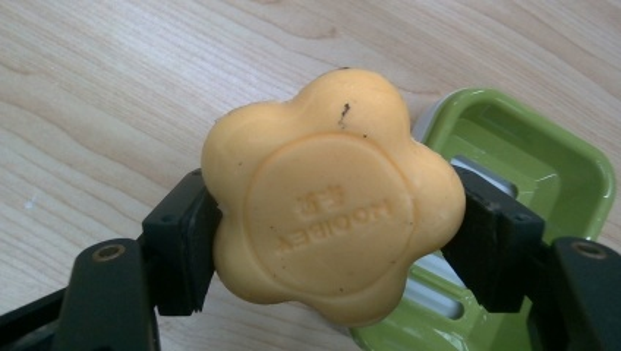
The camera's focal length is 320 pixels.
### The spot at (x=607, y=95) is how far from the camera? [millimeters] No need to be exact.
188 millimeters.

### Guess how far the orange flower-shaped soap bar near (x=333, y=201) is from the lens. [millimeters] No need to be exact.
64 millimeters.

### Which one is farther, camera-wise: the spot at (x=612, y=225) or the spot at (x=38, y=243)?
The spot at (x=612, y=225).

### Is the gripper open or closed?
Partly open, with its fingers around an object

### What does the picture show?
A black gripper is around an orange flower-shaped bar of soap above a light wood-grain surface, with a green and white soap dish beside it.

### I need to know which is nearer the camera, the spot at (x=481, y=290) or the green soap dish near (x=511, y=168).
The spot at (x=481, y=290).

